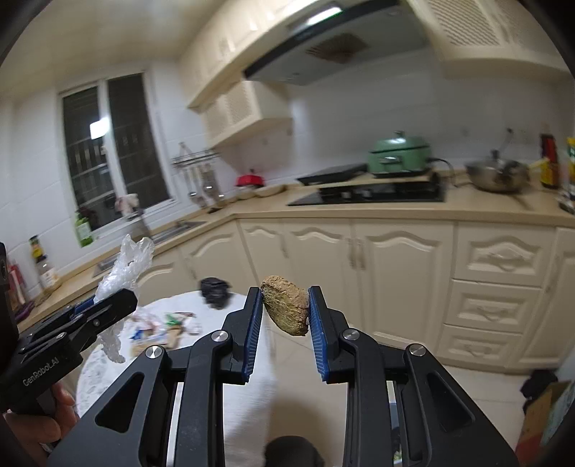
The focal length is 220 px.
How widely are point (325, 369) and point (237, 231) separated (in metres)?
1.396

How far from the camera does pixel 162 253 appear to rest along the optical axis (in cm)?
110.7

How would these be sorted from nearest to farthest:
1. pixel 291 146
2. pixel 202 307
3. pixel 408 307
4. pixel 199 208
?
pixel 202 307, pixel 408 307, pixel 291 146, pixel 199 208

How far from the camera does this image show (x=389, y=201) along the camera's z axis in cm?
78.1

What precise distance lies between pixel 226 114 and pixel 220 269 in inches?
45.73

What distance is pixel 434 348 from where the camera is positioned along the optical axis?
2.476 ft

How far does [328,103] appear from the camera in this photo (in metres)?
1.246

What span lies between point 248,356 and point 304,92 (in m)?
1.636

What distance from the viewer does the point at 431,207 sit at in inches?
24.08

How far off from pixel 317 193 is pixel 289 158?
542mm

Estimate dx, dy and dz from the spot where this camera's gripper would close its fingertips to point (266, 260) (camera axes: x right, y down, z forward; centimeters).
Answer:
(-10.1, 12.2, 125.5)

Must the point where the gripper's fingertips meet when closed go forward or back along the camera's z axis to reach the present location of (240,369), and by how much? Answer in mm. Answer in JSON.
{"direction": "back", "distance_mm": 62}

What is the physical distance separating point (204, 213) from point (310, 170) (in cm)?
93.0

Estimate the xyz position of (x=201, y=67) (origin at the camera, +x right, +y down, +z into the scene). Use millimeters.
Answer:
(-632, -1320, 1281)

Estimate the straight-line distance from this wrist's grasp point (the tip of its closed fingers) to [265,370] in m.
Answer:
0.278

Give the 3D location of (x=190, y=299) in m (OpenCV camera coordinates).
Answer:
(-0.290, 0.201, 0.643)

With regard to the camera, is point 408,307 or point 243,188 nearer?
point 408,307

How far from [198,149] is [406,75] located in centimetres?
170.9

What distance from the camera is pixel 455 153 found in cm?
85.4

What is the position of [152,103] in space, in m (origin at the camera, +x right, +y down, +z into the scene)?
(-1.152, -1.176, 1.457)

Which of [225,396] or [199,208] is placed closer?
[225,396]

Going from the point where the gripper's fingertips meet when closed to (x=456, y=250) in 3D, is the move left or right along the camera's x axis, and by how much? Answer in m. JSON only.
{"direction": "right", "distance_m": 0.589}

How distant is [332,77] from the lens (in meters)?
1.130

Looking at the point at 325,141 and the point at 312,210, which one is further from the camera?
the point at 325,141

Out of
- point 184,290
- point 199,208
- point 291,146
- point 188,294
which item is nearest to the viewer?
point 188,294

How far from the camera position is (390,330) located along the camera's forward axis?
916mm

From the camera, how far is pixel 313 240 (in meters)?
1.037
